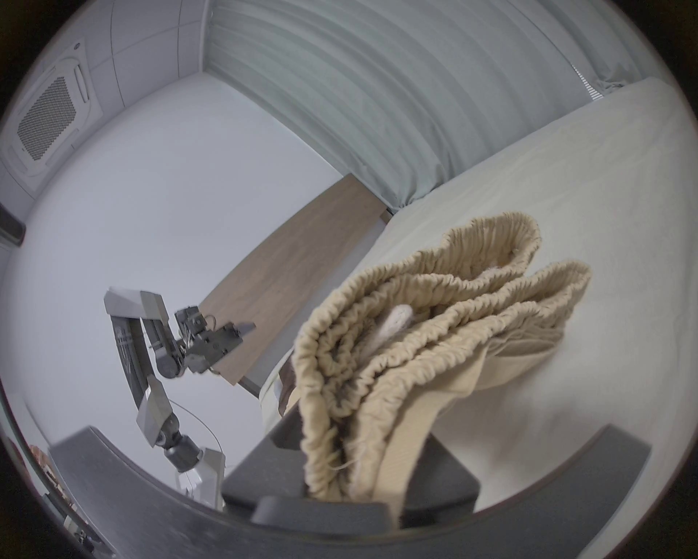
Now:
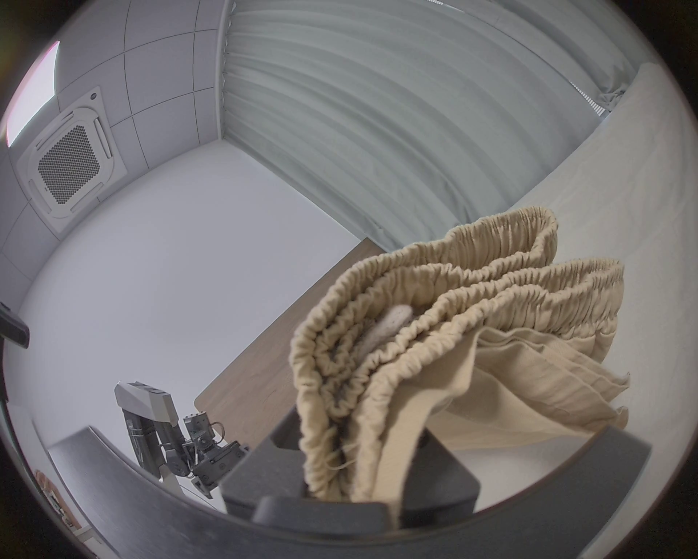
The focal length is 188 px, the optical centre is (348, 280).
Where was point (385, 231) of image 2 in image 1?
[368, 168]
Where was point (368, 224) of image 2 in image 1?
[352, 159]
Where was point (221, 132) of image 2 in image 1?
[203, 65]
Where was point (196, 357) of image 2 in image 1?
[179, 285]
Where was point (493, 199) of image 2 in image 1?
[476, 147]
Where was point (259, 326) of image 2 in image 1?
[241, 251]
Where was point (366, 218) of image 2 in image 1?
[351, 153]
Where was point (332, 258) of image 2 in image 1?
[314, 190]
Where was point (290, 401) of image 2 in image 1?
[272, 322]
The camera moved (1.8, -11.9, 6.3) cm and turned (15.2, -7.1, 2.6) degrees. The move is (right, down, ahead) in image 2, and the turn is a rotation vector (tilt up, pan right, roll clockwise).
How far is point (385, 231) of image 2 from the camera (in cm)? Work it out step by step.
In image 1: (368, 168)
Lens distortion: too large to triangulate
Depth by eye: about 131.5 cm
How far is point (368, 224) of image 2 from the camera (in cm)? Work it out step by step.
In image 1: (352, 159)
Lens distortion: too large to triangulate
Depth by eye: about 132.4 cm
